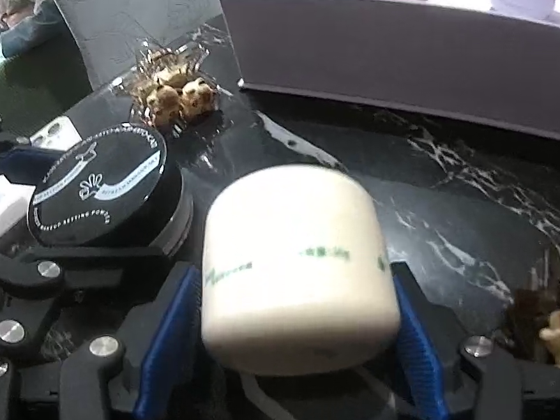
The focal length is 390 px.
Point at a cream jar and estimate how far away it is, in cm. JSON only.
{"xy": [297, 274], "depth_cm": 8.6}
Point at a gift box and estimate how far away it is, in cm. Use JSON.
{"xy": [447, 70], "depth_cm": 16.5}
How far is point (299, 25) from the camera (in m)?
0.180
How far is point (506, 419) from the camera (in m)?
0.051
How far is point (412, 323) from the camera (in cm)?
8.5
